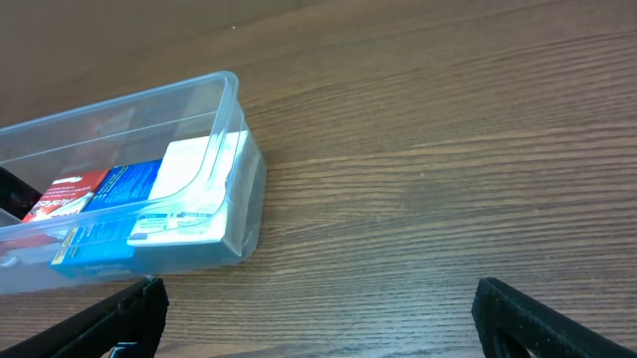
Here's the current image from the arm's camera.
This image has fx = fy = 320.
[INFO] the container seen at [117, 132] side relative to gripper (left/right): left
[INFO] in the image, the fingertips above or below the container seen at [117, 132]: below
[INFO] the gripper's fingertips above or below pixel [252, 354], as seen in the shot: above
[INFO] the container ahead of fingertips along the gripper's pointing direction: 23 cm
